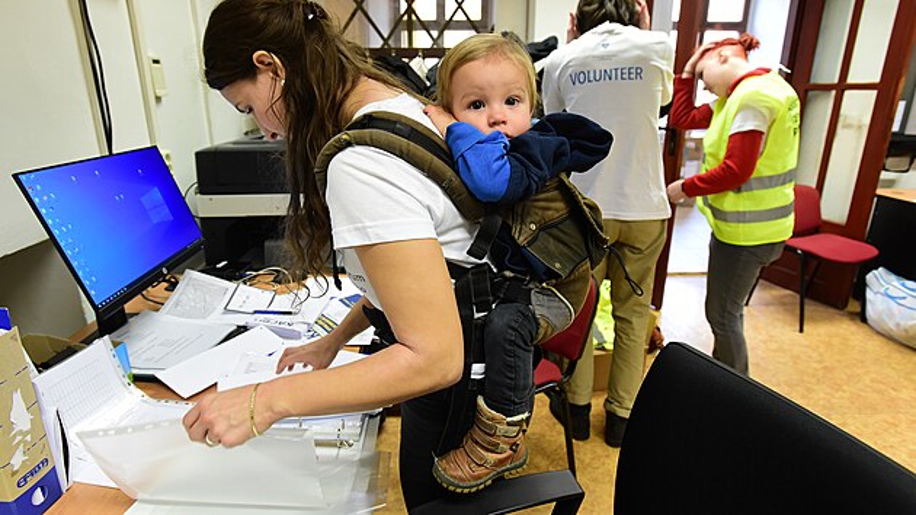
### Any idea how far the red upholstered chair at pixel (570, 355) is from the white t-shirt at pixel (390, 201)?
around 4.0 ft

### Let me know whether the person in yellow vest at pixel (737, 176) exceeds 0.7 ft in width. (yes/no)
yes

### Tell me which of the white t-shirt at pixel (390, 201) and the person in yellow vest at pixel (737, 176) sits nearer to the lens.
the white t-shirt

